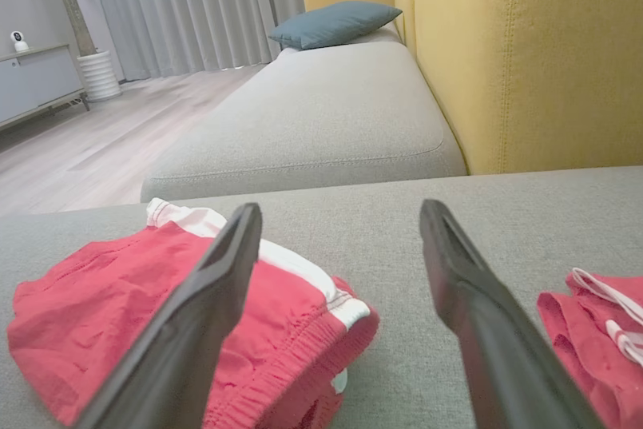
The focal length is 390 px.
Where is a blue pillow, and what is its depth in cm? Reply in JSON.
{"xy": [322, 28], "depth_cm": 162.8}
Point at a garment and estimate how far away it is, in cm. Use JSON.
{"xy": [304, 331], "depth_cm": 18.1}
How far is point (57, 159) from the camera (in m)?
1.983
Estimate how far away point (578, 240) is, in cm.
29.8
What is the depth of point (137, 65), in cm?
390.9
